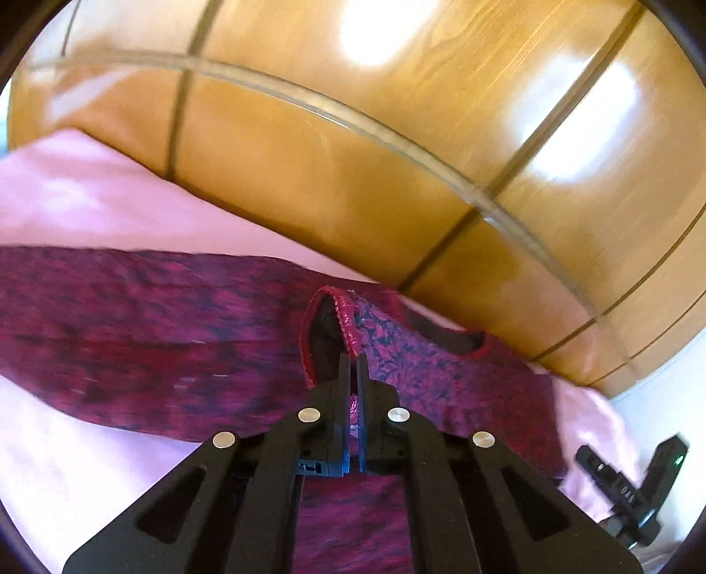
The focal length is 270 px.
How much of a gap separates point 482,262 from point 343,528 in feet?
1.18

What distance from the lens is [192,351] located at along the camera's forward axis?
0.15m

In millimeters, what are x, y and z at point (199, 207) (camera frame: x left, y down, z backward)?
(176, -98, -261)

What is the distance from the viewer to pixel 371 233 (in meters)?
0.36

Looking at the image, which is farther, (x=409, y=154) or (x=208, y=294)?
(x=409, y=154)

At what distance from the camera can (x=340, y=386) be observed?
0.315ft

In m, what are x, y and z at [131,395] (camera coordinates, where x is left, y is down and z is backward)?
(0.138, 0.062, -0.116)

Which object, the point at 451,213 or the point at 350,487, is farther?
the point at 451,213

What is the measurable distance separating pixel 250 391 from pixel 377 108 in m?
0.30

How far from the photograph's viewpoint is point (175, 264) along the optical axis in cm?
18.0

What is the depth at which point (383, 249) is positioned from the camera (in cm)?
37.4

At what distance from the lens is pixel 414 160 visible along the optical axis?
0.28m

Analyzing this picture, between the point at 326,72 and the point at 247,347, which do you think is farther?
the point at 326,72

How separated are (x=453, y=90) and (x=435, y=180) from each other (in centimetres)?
11.5

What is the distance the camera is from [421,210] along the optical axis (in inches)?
12.85

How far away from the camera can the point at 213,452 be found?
0.06 meters

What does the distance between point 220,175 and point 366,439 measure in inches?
15.11

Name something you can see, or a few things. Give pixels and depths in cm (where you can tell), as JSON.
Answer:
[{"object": "glossy wooden wardrobe", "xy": [397, 132], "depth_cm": 26.4}, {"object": "pink sheet", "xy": [79, 198]}]
